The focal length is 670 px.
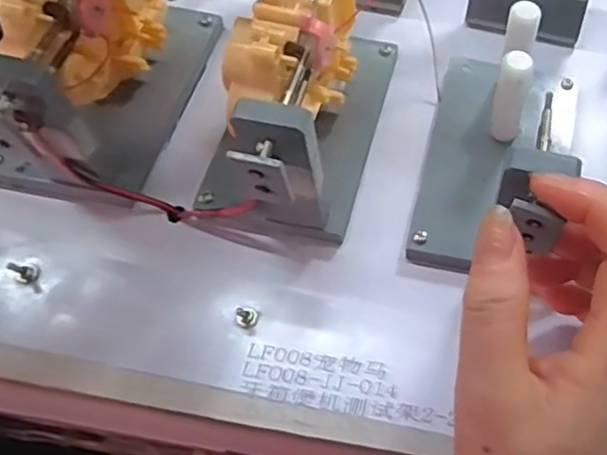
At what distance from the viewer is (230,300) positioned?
305 millimetres

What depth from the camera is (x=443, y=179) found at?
31.3 cm

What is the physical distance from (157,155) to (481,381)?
0.670 ft

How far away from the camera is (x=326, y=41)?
27.8cm

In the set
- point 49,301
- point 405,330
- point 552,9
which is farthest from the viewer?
point 552,9

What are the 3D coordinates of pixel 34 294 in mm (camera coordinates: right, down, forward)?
(-109, 28, 318)

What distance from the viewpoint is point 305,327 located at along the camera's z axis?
294 millimetres

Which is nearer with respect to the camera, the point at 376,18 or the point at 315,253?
the point at 315,253

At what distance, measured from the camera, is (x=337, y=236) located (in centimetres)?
30.8

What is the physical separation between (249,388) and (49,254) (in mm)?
111

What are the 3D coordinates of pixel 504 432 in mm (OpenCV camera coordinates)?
(63, 65, 203)

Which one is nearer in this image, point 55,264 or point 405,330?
point 405,330

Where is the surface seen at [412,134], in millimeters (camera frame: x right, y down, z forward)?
(56, -47, 336)

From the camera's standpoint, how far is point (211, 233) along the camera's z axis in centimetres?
32.1

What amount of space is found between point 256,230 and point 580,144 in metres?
0.169

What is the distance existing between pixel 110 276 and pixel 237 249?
54 millimetres

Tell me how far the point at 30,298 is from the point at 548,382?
0.220 m

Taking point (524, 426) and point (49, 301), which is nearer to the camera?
point (524, 426)

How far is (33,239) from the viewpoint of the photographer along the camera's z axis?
33.0cm

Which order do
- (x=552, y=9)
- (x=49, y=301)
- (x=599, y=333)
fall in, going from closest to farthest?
(x=599, y=333) < (x=49, y=301) < (x=552, y=9)

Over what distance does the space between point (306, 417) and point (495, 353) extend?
0.097 meters

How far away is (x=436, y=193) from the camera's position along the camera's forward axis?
0.310 metres

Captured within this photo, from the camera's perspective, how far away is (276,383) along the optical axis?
28.3 centimetres
